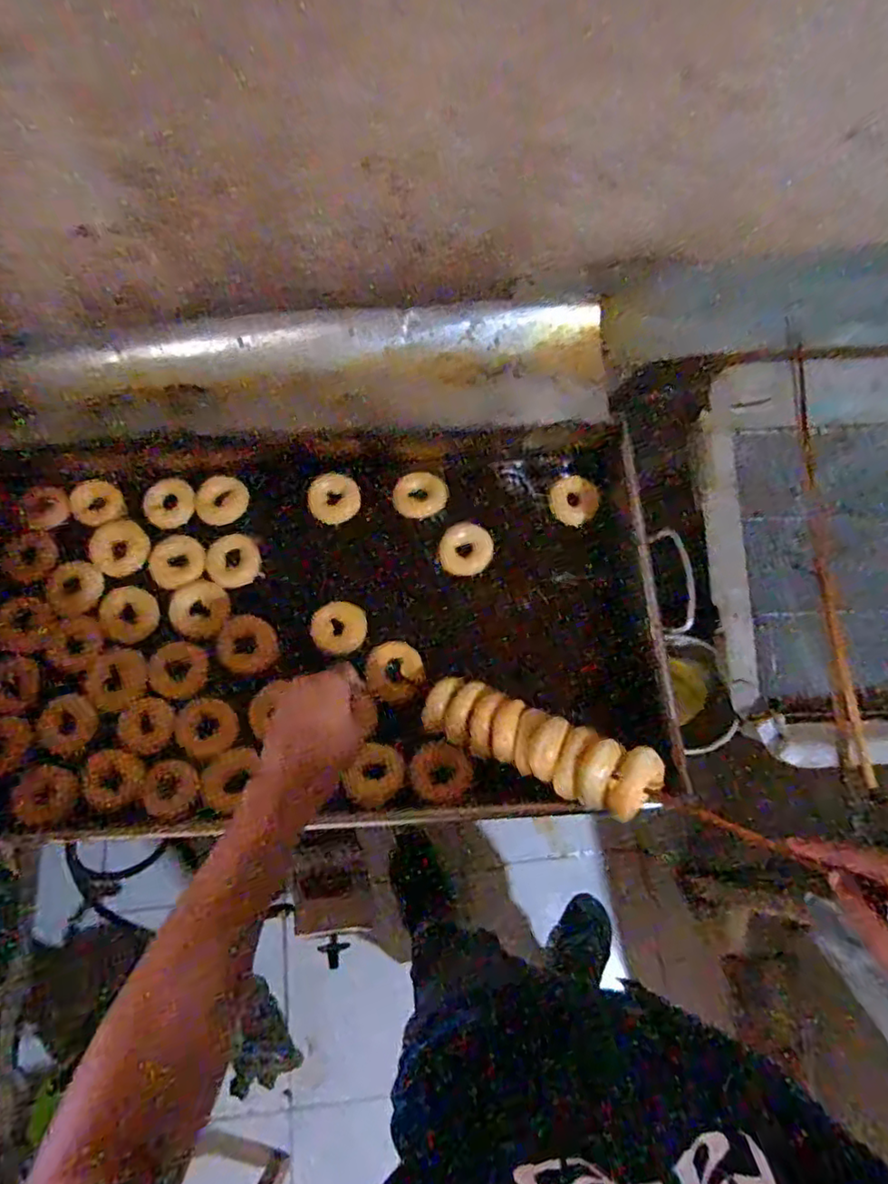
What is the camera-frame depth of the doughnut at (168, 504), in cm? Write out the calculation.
Edge pixels: (142, 504), (195, 504)
Physical span parallel to the image plane ~ 7.1 cm
Span in pixels = 195 - 142 = 53 px
Focal length ~ 640 px
Distance from the camera = focal length * physical span / span in pixels = 640 * 7.1 / 53 = 85.7 cm
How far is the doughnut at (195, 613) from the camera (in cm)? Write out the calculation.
Edge pixels: (168, 609), (231, 609)
Physical span parallel to the image plane ~ 8.3 cm
Span in pixels = 231 - 168 = 63 px
Distance from the camera = focal length * physical span / span in pixels = 640 * 8.3 / 63 = 84.3 cm
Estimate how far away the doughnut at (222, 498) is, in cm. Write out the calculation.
Edge pixels: (195, 501), (249, 501)
Physical span parallel to the image plane ~ 7.3 cm
Span in pixels = 249 - 195 = 54 px
Distance from the camera = focal length * physical span / span in pixels = 640 * 7.3 / 54 = 86.5 cm
